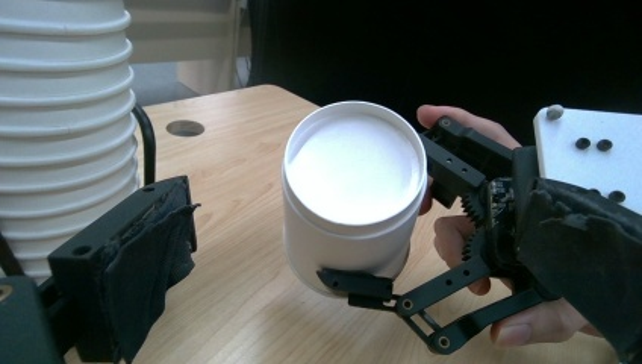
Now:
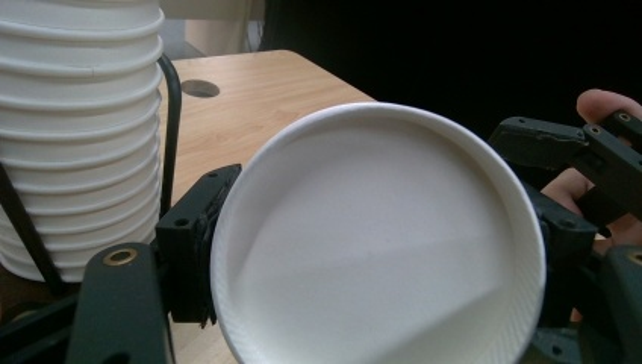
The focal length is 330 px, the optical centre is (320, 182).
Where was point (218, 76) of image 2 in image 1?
[203, 115]
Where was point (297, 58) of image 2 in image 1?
[279, 91]
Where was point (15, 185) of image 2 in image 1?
[6, 234]
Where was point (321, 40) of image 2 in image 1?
[307, 70]
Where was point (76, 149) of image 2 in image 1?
[59, 197]
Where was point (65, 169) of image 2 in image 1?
[50, 215]
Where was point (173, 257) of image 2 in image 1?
on the gripper
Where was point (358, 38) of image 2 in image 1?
[341, 66]
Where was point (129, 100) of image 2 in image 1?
[105, 150]
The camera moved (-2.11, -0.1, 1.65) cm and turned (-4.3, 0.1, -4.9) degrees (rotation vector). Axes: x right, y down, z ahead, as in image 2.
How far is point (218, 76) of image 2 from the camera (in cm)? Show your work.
Match in image 1: (203, 115)
Lens distortion: small
With the camera's turn undone = (203, 115) rotated by (4.3, -0.1, 4.9) degrees = (207, 79)
Parallax in x = 207 - 218 = -11 px
Pixels from centre = 207 - 320 = -113 px
Depth = (focal length · move right - pixels from centre · move ahead) / parallax = (330 · (-2.11) - (-113) · 1.65) / (-11) = (-696.3 - (-186.45)) / (-11) = -509.85 / (-11) = 46.4 cm
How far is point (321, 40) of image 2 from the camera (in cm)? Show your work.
Match in image 1: (307, 70)
Lens distortion: small
With the camera's turn undone = (307, 70) rotated by (4.3, -0.1, 4.9) degrees = (317, 41)
Parallax in x = 317 - 321 = -4 px, too small to triangulate
Estimated depth ≈ 136.1 cm
